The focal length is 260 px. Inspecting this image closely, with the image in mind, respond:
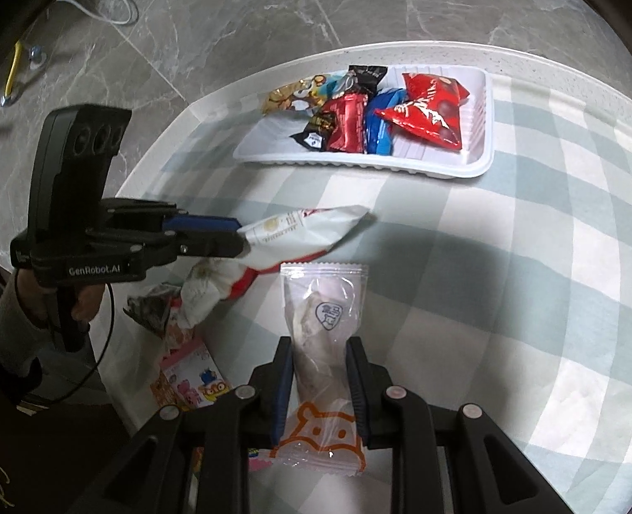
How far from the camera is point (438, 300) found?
0.469ft

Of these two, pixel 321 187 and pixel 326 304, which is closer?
pixel 326 304

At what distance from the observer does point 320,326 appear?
120 millimetres

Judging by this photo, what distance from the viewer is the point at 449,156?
0.617ft

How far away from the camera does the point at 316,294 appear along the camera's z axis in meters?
0.128

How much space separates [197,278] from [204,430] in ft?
0.454

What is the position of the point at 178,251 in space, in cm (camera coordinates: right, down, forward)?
(-8.4, -0.5, 14.1)

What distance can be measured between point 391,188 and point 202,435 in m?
0.201

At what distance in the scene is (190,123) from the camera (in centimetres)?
54.0

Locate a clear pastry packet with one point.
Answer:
(322,316)

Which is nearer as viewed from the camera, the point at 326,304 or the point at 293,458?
the point at 293,458

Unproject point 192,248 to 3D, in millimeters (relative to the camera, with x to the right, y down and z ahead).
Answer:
(-76, -7, 145)

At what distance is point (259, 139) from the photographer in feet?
0.993

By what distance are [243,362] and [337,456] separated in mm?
121

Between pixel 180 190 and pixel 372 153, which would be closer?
pixel 372 153

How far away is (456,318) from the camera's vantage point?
0.436 feet

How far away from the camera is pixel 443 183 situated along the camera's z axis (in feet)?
0.586

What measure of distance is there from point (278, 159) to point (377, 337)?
0.189 m
